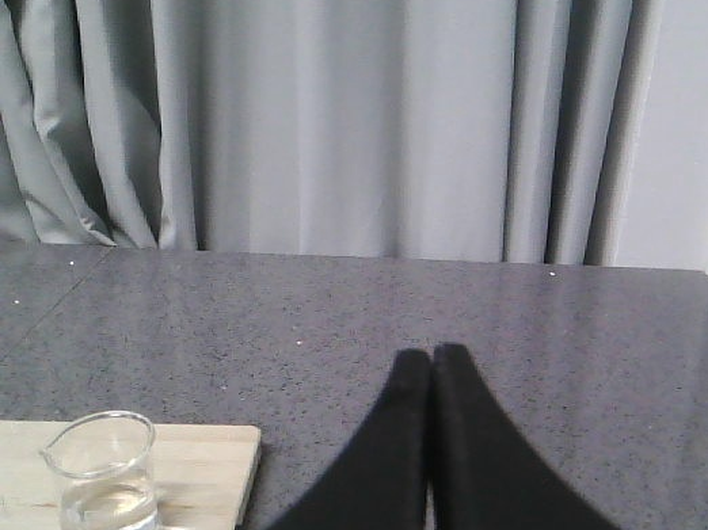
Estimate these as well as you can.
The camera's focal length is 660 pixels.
> I need to know whether the cutting board at (x=204, y=462) is less than 190 mm from the hand's fingertips. (yes/no)
no
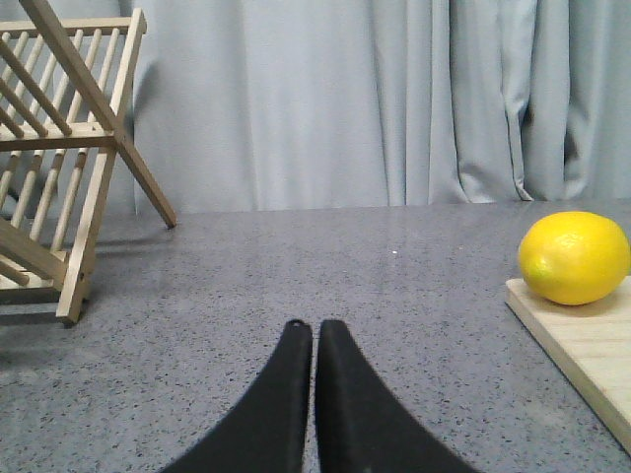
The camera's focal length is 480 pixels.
> I need to know whether the cutting board at (x=586, y=339) is less than 130 mm from the hand's fingertips. (yes/no)
no
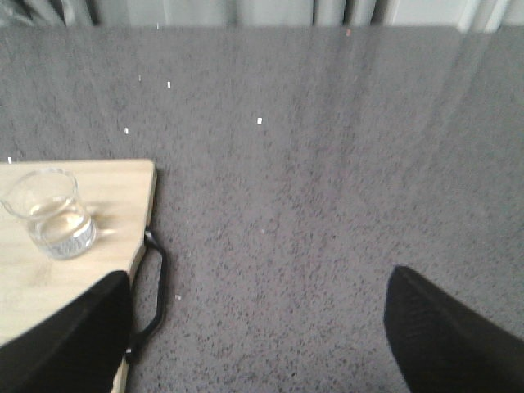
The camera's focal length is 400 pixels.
> I need to know whether the cutting board at (x=38, y=284) is less than 500 mm from the hand's fingertips. (yes/no)
yes
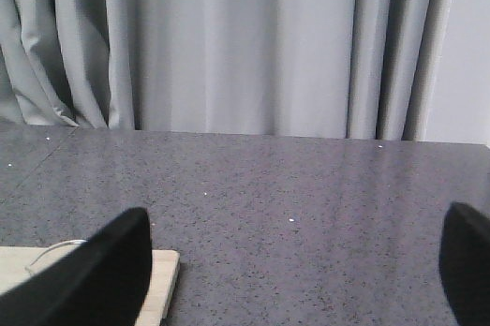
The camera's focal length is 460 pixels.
> I need to know whether the cutting board at (x=15, y=259) is less than 800 mm from the hand's fingertips. (yes/no)
yes
